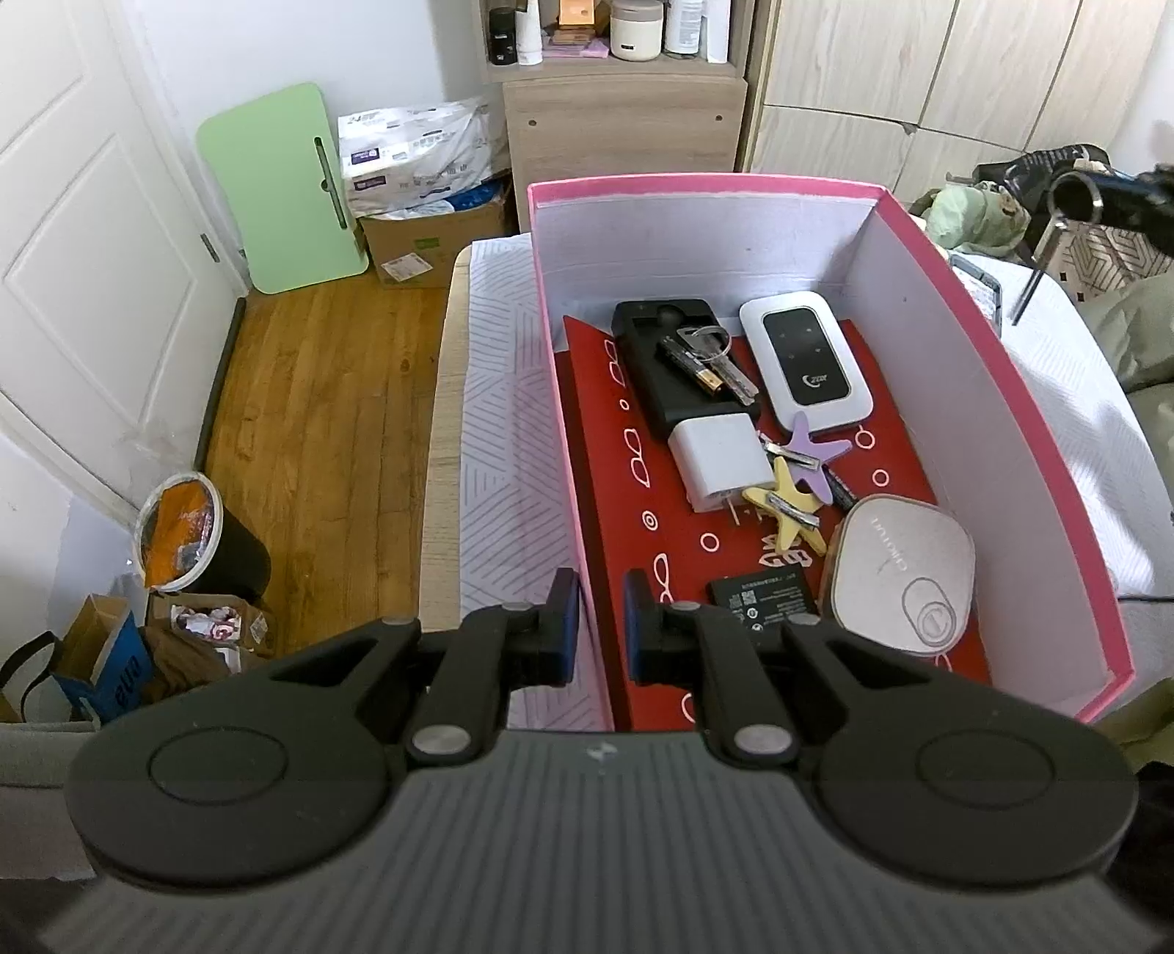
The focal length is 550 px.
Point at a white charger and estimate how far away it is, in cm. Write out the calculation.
Position in the image: (721, 461)
Endpoints: (704, 417), (737, 504)
Apparent size = sqrt((737 - 704)^2 + (504 - 417)^2) = 93 px
Physical size: about 4.6 cm
Depth = focal length * physical size / apparent size = 550 * 4.6 / 93 = 27.2 cm
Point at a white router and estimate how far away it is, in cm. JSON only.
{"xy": [806, 357], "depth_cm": 30.4}
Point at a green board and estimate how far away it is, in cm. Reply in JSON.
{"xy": [283, 188], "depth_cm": 113.2}
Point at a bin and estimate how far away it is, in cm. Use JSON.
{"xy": [191, 544], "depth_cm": 75.3}
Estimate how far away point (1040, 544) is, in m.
0.18
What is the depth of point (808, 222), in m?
0.28
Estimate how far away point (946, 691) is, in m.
0.06
